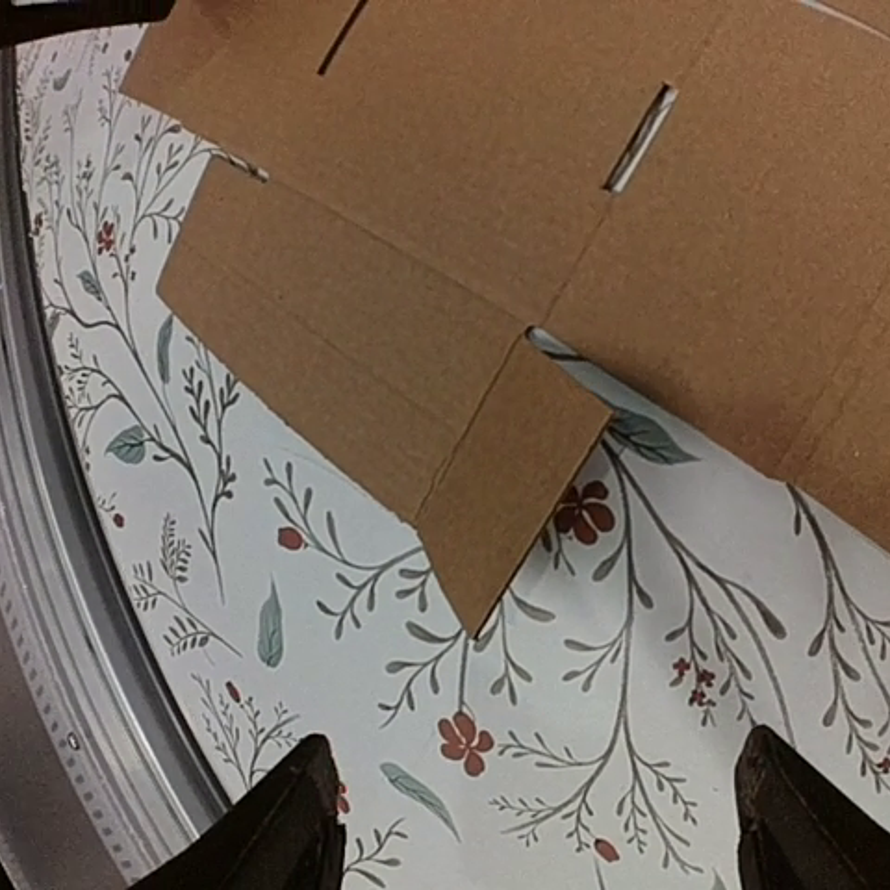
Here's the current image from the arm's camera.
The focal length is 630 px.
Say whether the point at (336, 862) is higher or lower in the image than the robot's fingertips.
lower

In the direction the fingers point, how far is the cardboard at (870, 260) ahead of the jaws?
roughly 5.6 centimetres

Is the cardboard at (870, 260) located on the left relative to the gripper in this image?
no

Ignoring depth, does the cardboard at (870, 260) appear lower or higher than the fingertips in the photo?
higher

